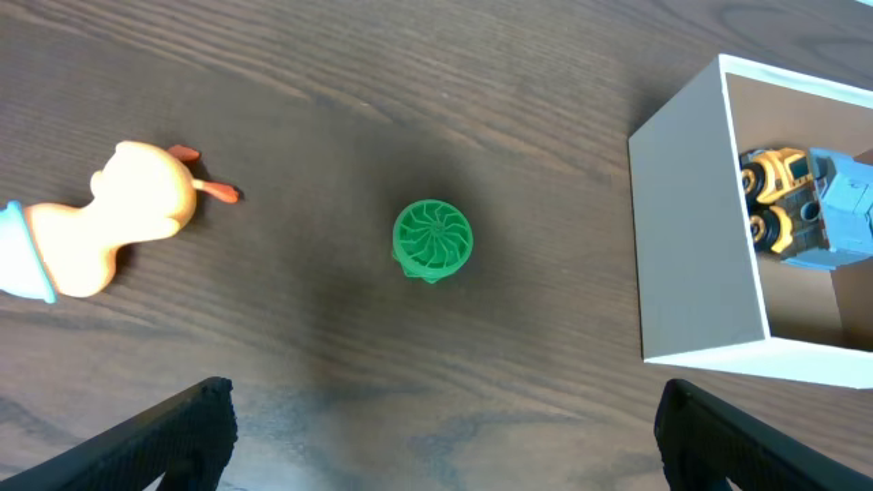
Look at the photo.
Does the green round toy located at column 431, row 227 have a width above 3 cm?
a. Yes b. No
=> a
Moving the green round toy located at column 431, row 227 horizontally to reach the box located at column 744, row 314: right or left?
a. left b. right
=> b
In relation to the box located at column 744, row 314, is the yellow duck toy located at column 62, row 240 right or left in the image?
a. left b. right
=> a
